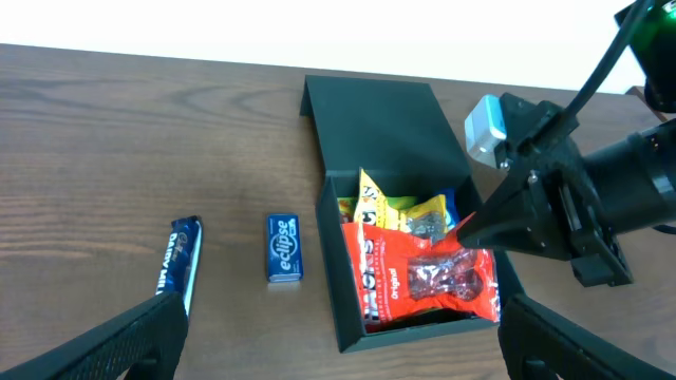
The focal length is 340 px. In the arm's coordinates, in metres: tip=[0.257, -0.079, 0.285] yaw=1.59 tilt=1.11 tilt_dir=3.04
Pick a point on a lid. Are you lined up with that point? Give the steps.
Lid: pixel (381, 125)
Spot straight below the gripper: below the image
Offset right in the image ≈ 0.106 m
Offset up in the image ≈ 0.318 m
Image right, in the arm's axes = (cos(yaw), sin(yaw)) = (cos(1.59), sin(1.59)) = (-0.019, 1.000)
Image up, in the arm's axes = (-sin(yaw), cos(yaw)) = (-1.000, -0.019)
Move = offset right × image right + offset up × image up = 0.106 × (-0.019, 1.000) + 0.318 × (-1.000, -0.019) = (-0.320, 0.100) m
Goal = tip + move = (0.257, -0.079) + (-0.320, 0.100) = (-0.063, 0.021) m
Distance to move = √((-0.320)² + 0.100²) = 0.335 m
Lined up (within 0.02 m)? 0.335 ≥ 0.02, so no
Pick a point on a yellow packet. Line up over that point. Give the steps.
Yellow packet: pixel (418, 221)
Spot straight below the gripper: below the image
Offset right in the image ≈ 0.154 m
Offset up in the image ≈ 0.189 m
Image right, in the arm's axes = (cos(yaw), sin(yaw)) = (cos(1.59), sin(1.59)) = (-0.019, 1.000)
Image up, in the arm's axes = (-sin(yaw), cos(yaw)) = (-1.000, -0.019)
Move = offset right × image right + offset up × image up = 0.154 × (-0.019, 1.000) + 0.189 × (-1.000, -0.019) = (-0.192, 0.150) m
Goal = tip + move = (0.257, -0.079) + (-0.192, 0.150) = (0.065, 0.071) m
Distance to move = √((-0.192)² + 0.150²) = 0.244 m
Lined up before moving (within 0.02 m)? 0.244 ≥ 0.02, so no
